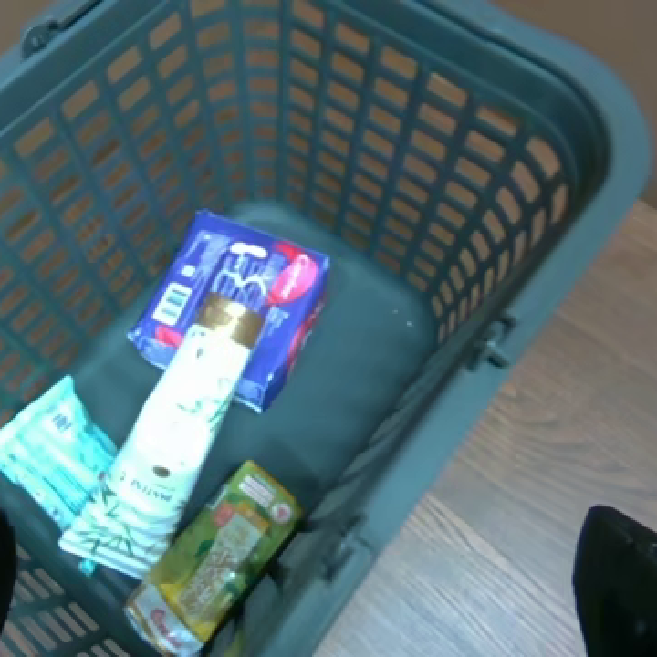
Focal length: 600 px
In this photo, with respect to the teal packet at <50, 449>, does the yellow-green packet at <212, 564> appear left or right? Answer: right
Would moving right or moving left take the gripper toward the barcode? Answer: left
To land on the teal packet at <50, 449>, should the yellow-green packet at <212, 564> move up or down on screen? Answer: up
Up or down in the image: which way must the yellow-green packet at <212, 564> move to reach the barcode? Answer: up
